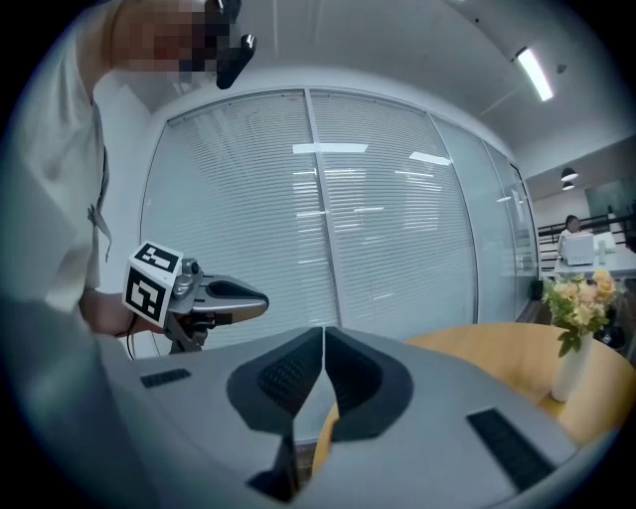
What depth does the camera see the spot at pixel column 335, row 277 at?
Maybe 67.6 centimetres.
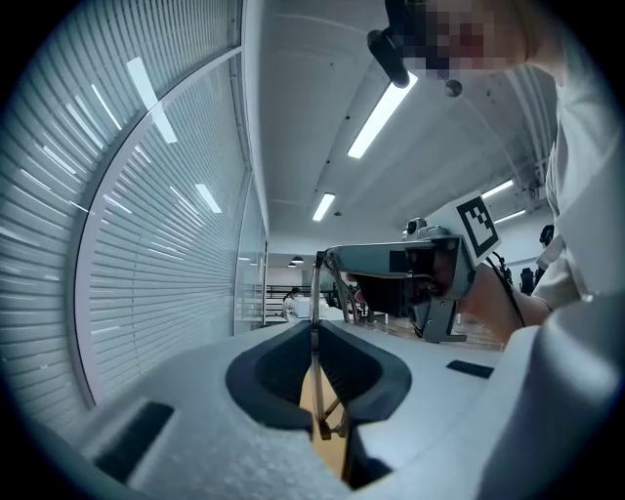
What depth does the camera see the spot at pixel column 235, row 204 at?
Maybe 107.5 centimetres.
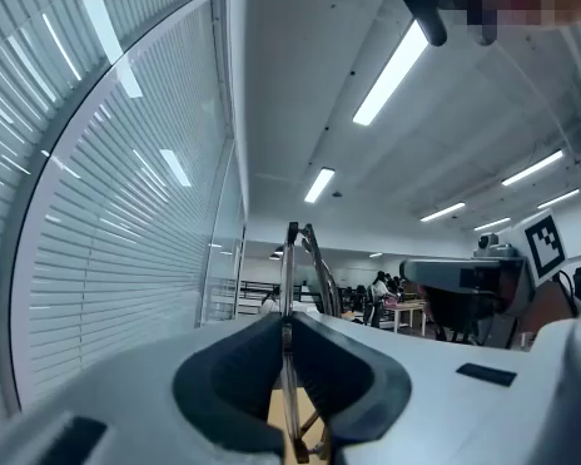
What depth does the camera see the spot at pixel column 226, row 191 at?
Maybe 151.3 centimetres.
